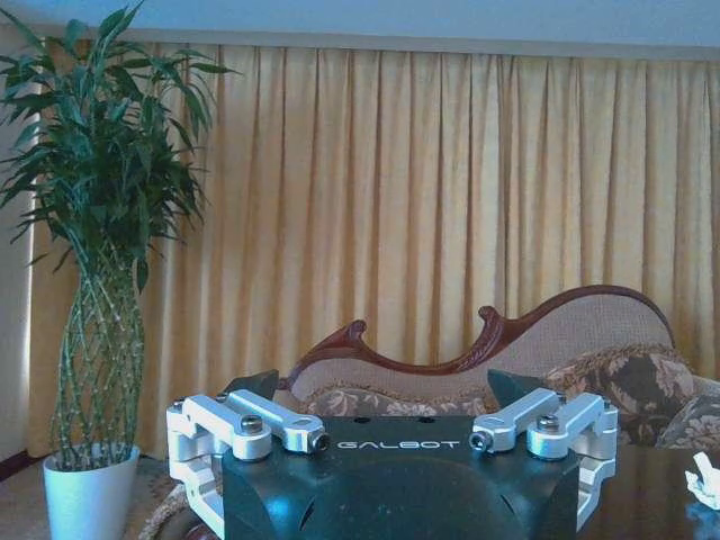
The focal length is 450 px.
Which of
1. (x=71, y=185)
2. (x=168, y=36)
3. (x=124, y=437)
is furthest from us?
(x=168, y=36)

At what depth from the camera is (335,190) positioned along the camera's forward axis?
2433 millimetres

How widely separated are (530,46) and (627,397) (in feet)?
5.980

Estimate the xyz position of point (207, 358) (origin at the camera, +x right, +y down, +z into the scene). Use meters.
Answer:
(-0.837, 0.451, 2.391)

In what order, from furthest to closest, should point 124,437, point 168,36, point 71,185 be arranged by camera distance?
point 168,36 → point 124,437 → point 71,185

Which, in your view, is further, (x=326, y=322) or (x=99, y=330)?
(x=326, y=322)

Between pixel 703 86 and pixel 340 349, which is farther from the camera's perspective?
pixel 703 86

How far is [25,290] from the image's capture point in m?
2.354

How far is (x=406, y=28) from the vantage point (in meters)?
2.145

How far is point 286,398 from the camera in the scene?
166.7 cm

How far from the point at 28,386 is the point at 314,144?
80.03 inches

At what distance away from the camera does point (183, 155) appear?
2.404m

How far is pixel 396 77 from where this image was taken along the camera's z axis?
2.444 meters

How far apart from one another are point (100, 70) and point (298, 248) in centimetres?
118.1

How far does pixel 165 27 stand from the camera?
7.266 ft

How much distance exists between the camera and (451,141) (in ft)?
7.950

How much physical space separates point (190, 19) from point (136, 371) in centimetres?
166.8

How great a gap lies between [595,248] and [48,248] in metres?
3.003

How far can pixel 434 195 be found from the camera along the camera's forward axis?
2.427 m

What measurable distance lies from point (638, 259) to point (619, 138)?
2.247 ft

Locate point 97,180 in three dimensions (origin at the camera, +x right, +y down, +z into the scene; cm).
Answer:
(-98.1, -35.0, 162.6)

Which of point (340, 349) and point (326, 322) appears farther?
point (326, 322)

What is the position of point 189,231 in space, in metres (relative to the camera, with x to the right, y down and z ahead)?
(-0.947, -0.242, 2.425)
